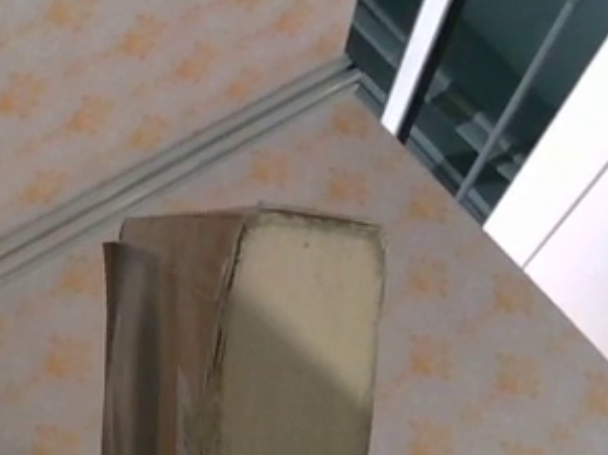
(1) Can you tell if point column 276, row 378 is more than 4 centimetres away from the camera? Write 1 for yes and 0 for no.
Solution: 1
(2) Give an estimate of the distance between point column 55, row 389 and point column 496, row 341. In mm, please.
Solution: 470 millimetres.
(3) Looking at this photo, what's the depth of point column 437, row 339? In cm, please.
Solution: 89.3 centimetres.
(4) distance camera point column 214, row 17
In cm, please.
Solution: 80.6 centimetres.
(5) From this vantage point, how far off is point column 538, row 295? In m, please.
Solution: 0.938 metres.
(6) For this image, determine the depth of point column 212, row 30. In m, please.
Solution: 0.819 metres.
